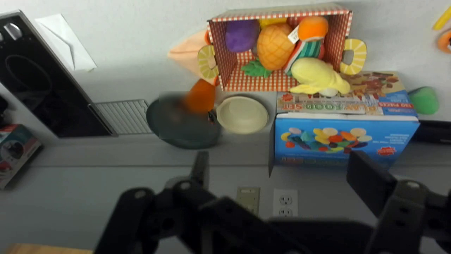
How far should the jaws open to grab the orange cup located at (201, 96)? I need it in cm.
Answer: 7.9 centimeters
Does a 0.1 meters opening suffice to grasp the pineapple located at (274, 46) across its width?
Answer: yes
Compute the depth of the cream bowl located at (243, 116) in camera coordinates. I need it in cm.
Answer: 83.8 centimeters
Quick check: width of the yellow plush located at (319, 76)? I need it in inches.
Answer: 2.6 inches
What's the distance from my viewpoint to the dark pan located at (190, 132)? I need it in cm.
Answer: 92.8 centimeters
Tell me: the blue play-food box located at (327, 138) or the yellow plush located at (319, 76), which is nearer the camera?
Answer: the yellow plush
